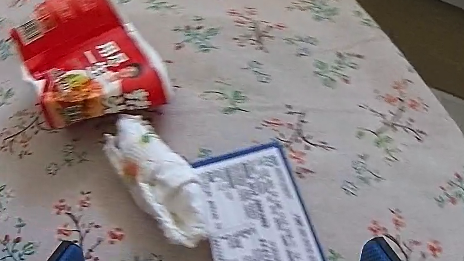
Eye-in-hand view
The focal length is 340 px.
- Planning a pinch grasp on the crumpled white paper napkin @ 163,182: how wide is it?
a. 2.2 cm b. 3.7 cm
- b
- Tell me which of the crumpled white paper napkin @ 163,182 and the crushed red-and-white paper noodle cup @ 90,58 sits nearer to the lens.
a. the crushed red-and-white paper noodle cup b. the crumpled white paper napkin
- b
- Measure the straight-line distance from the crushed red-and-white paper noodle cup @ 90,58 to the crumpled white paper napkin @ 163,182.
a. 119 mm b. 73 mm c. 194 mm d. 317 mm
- a
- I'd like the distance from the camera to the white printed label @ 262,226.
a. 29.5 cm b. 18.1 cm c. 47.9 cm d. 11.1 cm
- b
